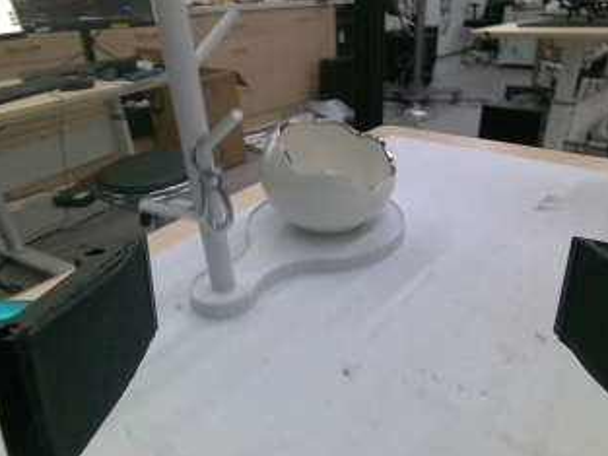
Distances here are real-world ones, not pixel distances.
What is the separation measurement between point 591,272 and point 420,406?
0.203 meters

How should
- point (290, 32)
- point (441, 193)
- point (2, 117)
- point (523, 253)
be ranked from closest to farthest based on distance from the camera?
point (523, 253), point (441, 193), point (2, 117), point (290, 32)

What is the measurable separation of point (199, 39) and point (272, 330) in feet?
9.125

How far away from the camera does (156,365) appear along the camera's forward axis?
30.2 cm

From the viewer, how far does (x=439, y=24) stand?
4.400 meters

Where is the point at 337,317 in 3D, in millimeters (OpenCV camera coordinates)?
(27, 72, 338)

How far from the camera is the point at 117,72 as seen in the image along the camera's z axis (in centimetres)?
154.4

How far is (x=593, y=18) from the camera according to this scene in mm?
1990

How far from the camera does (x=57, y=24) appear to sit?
157.9 cm

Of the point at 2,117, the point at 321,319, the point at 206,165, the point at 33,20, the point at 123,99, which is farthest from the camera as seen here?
the point at 123,99

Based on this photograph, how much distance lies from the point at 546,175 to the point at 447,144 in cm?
19.8

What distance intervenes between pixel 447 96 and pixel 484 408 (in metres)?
4.111

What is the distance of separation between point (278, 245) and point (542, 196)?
1.094 feet

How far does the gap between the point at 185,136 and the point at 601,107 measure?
2657 millimetres

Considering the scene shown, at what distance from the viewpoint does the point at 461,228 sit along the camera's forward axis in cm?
45.3

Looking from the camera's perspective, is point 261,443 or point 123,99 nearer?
point 261,443

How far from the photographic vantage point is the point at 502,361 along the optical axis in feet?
0.939

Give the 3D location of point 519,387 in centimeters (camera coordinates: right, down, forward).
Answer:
(13.9, 10.3, 26.7)

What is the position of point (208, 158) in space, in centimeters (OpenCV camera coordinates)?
(-6.6, -4.9, 29.6)

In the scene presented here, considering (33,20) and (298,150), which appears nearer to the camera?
(298,150)

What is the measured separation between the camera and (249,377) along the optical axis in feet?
0.946

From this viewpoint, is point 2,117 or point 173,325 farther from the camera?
point 2,117

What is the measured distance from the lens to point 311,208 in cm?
38.6
